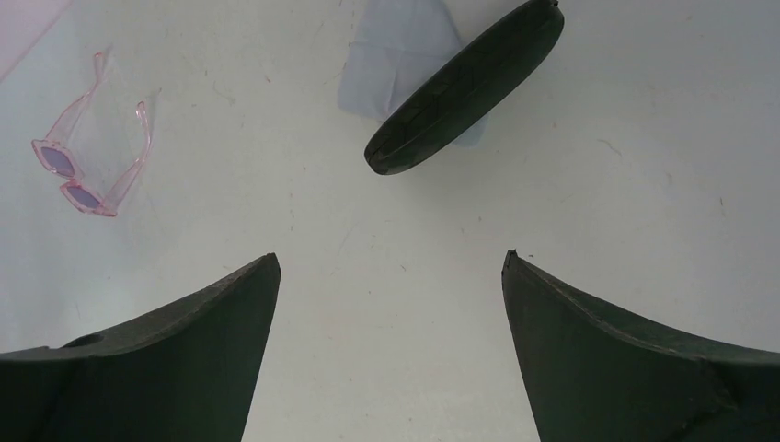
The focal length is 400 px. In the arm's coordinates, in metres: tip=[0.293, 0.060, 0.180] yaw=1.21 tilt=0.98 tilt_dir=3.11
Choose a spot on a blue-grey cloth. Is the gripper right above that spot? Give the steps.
Blue-grey cloth: pixel (397, 51)
Going straight down, the gripper lands at: (488, 245)
Error right in the picture ≈ -0.074 m
Error up in the picture ≈ 0.161 m
Picture right, in the arm's axes = (cos(yaw), sin(yaw)) = (cos(1.21), sin(1.21)) = (0.353, 0.936)
Picture up, in the arm's axes = (-sin(yaw), cos(yaw)) = (-0.936, 0.353)
Move = error right × picture right + error up × picture up = -0.074 × (0.353, 0.936) + 0.161 × (-0.936, 0.353) = (-0.177, -0.012) m
New position = tip + move = (0.293, 0.060) + (-0.177, -0.012) = (0.116, 0.048) m
Distance to move = √((-0.177)² + (-0.012)²) = 0.177 m
Lined up (within 0.02 m)? 0.177 ≥ 0.02, so no
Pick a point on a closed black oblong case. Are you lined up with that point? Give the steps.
Closed black oblong case: pixel (464, 87)
Going straight down, the gripper lands at: (488, 245)
Error right in the picture ≈ 0.000 m
Error up in the picture ≈ 0.102 m
Picture right, in the arm's axes = (cos(yaw), sin(yaw)) = (cos(1.21), sin(1.21)) = (0.353, 0.936)
Picture up, in the arm's axes = (-sin(yaw), cos(yaw)) = (-0.936, 0.353)
Move = error right × picture right + error up × picture up = 0.000 × (0.353, 0.936) + 0.102 × (-0.936, 0.353) = (-0.095, 0.036) m
New position = tip + move = (0.293, 0.060) + (-0.095, 0.036) = (0.198, 0.096) m
Distance to move = √((-0.095)² + 0.036²) = 0.102 m
Lined up (within 0.02 m)? 0.102 ≥ 0.02, so no
